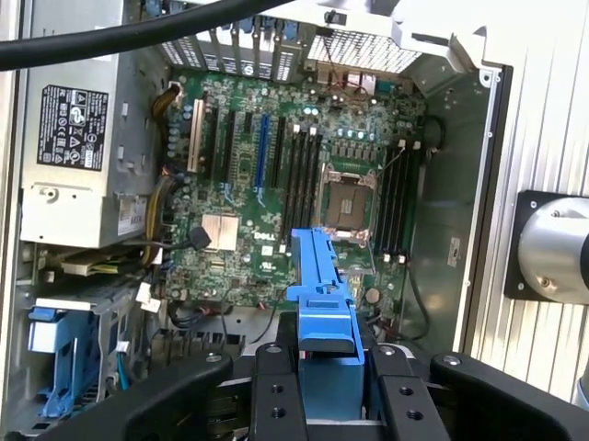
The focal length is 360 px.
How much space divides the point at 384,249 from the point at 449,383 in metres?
0.388

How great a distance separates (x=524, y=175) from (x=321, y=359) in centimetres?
53.6

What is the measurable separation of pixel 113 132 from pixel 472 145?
0.330 meters

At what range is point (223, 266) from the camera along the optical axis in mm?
463

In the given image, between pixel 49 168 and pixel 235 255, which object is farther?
pixel 235 255

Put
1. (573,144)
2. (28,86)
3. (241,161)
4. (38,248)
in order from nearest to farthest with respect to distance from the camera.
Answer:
(28,86), (38,248), (241,161), (573,144)

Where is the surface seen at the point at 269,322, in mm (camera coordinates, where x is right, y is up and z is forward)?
(-32, -125, 460)

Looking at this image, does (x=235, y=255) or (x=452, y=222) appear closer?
(x=452, y=222)

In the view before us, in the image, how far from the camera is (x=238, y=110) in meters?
0.450

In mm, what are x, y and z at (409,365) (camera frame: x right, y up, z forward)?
(32, -39, 100)

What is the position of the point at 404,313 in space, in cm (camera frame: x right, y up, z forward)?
(14.7, -11.9, 48.2)

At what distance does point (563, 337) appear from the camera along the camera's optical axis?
55.5 centimetres

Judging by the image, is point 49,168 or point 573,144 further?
point 573,144

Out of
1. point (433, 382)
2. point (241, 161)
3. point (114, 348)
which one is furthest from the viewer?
point (241, 161)

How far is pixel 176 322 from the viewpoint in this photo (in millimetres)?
449

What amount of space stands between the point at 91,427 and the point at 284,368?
45 mm

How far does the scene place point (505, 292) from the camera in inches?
20.90

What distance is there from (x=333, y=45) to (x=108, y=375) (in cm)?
39.1

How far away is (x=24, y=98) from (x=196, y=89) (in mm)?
195

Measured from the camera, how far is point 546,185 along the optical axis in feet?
1.727

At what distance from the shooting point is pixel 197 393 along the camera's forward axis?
0.092 metres

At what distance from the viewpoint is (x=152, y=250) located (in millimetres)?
378

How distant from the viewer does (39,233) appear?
296 mm
